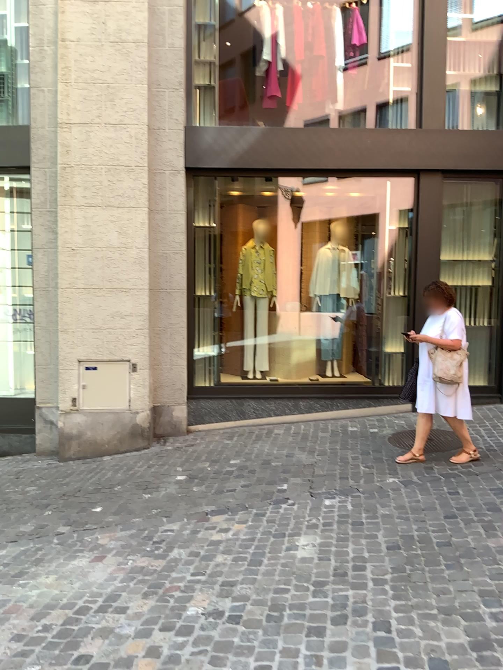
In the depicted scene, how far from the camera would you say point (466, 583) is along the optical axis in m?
2.84

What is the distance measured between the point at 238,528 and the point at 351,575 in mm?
1017

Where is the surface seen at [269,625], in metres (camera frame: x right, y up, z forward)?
(0.08, -1.36, 2.59)

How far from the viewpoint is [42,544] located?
3904 mm

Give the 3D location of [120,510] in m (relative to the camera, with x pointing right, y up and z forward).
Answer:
(-1.04, -1.40, 4.42)

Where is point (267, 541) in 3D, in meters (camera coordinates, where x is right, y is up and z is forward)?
(0.09, -1.32, 3.54)

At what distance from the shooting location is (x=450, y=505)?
3.92 metres

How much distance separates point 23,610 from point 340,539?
1.84m

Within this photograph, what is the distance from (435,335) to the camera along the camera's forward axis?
15.4 feet

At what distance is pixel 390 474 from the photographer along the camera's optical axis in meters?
4.73

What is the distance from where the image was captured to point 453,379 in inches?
187

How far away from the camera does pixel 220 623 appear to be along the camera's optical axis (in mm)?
2660

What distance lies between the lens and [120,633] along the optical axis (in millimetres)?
2656

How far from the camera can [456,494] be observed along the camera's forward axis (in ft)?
13.5
